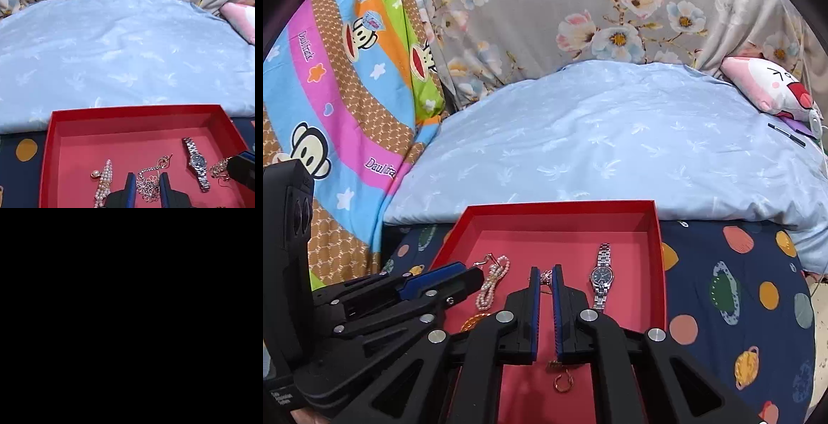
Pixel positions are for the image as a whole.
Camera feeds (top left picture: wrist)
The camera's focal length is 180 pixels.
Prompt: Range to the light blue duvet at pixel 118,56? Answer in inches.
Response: It's about 14.1 inches away.

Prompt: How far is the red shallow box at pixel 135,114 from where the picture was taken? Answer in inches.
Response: About 9.3 inches.

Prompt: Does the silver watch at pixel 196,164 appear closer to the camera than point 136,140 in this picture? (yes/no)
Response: yes

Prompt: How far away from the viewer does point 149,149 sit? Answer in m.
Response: Around 0.236 metres.

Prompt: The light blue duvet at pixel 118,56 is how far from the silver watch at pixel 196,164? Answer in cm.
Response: Looks like 25.0 centimetres.

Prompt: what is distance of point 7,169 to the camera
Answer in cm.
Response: Close to 19.7 centimetres.

